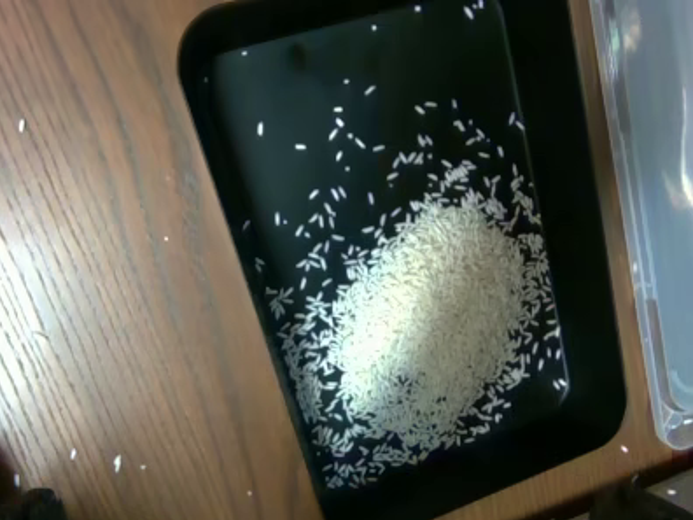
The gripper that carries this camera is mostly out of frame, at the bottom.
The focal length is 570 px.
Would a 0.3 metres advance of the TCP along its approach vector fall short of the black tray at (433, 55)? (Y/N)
N.
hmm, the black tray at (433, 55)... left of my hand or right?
Right.
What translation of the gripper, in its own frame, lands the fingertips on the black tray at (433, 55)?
Right 0.055 metres; up 0.065 metres; forward 0.255 metres.
